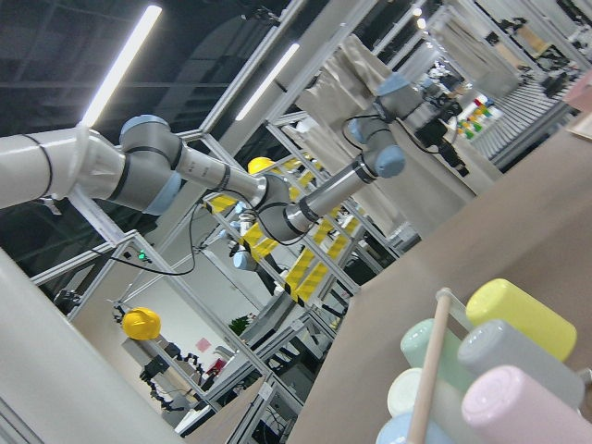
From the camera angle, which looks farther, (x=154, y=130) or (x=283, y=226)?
(x=283, y=226)

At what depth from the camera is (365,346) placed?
45.66 inches

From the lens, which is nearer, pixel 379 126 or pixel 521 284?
pixel 521 284

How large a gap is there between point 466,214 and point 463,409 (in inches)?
47.16

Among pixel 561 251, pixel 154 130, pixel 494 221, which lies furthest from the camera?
pixel 494 221

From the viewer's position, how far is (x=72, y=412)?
0.56 m

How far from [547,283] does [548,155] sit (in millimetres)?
685

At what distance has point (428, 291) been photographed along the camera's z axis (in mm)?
1114

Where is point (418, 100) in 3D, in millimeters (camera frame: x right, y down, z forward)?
(327, -324, 1153)

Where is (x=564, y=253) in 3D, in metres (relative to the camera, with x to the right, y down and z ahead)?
(0.460, 0.057, 0.734)

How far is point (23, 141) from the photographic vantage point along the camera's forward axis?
77.2cm

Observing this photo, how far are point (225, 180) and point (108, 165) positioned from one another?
1.235 feet

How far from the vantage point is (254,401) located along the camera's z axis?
1.79 meters

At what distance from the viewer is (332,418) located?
3.114 ft

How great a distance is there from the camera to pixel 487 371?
1.204 ft

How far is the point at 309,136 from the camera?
2.54 m

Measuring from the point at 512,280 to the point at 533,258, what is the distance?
2.36 inches

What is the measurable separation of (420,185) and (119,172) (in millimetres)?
1521

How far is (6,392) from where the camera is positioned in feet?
1.81

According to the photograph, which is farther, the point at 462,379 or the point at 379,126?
the point at 379,126

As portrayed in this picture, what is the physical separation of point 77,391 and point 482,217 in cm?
111.1

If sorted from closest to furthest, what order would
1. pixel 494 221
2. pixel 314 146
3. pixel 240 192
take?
pixel 494 221 → pixel 240 192 → pixel 314 146

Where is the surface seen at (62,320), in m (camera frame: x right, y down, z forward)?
(-0.341, 0.145, 0.621)
